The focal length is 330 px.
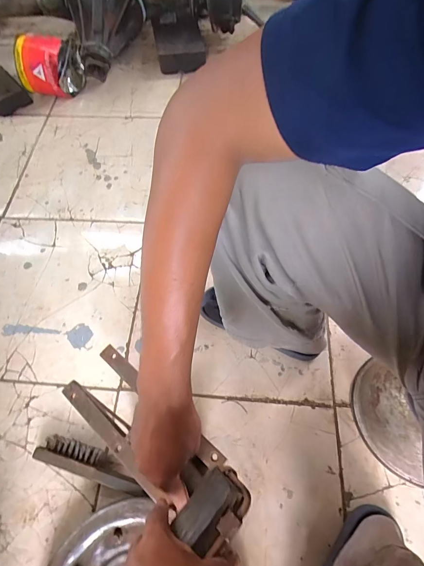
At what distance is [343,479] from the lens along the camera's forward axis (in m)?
0.550

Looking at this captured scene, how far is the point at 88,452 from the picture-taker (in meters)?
0.551

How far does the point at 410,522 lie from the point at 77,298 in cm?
72.2

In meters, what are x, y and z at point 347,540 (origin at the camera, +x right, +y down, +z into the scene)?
(0.190, 0.360, 0.463)

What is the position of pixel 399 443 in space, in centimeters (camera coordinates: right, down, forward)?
(27.9, 24.0, 49.6)

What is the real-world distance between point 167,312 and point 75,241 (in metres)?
0.606

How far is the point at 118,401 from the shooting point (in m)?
0.609

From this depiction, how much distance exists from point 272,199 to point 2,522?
0.666 meters

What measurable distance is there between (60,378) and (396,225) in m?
0.622

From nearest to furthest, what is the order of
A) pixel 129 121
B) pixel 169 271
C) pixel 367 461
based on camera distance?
pixel 169 271 → pixel 367 461 → pixel 129 121

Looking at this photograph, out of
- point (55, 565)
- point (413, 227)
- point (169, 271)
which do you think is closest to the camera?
point (169, 271)

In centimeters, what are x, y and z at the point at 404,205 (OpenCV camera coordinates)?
(17.4, -7.0, 30.1)

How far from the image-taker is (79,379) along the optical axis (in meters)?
0.637

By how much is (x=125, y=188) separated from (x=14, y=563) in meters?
0.780

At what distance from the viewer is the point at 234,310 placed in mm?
488

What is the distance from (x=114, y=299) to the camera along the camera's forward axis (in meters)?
0.716

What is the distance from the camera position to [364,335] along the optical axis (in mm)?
391

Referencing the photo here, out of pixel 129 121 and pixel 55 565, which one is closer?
pixel 55 565

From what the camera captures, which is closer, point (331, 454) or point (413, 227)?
point (413, 227)

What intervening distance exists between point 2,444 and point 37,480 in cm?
9.7

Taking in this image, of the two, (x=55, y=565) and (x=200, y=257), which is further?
(x=55, y=565)

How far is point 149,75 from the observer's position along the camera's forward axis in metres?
1.127

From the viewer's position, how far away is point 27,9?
0.949m
